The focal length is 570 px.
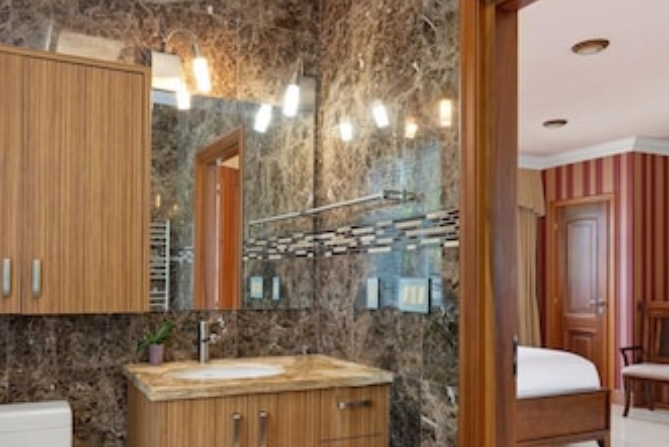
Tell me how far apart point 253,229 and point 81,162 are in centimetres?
87

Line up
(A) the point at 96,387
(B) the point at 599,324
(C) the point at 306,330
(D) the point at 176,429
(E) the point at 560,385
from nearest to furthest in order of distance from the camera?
1. (D) the point at 176,429
2. (A) the point at 96,387
3. (C) the point at 306,330
4. (E) the point at 560,385
5. (B) the point at 599,324

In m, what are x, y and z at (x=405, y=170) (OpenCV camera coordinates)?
(0.26, -0.19, 2.28)

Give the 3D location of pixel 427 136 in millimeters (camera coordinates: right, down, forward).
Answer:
(323, -303, 2168)

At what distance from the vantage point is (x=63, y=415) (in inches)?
77.7

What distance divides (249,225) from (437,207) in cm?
97

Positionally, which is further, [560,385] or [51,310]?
[560,385]

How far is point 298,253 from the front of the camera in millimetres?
2828

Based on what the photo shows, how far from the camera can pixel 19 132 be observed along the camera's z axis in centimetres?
198

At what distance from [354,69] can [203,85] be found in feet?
2.22

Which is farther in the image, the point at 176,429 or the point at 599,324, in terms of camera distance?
the point at 599,324

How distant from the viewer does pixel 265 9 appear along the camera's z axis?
111 inches

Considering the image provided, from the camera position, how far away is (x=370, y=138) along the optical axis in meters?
2.50

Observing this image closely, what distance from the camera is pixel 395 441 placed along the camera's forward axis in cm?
219

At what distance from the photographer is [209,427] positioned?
72.0 inches

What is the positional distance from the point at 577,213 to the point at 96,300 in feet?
19.8

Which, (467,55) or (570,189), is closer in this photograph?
(467,55)

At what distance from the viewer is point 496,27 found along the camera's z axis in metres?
2.02

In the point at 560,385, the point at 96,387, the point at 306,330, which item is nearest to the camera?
the point at 96,387

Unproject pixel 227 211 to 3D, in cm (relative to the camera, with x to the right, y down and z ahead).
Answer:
(-50, -5, 264)

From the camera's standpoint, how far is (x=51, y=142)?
2031 mm

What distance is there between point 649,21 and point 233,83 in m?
2.42

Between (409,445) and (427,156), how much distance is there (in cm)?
107
